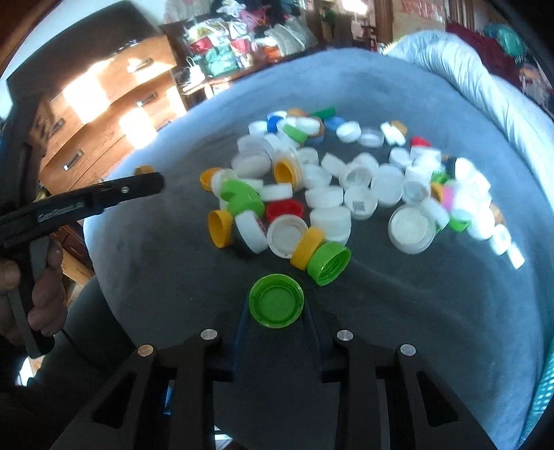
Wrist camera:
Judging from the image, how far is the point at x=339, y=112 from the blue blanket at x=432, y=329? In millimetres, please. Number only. 335
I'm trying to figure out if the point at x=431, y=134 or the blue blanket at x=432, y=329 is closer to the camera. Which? blue blanket at x=432, y=329
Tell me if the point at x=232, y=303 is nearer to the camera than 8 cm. Nope.
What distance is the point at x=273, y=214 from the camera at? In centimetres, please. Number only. 16.7
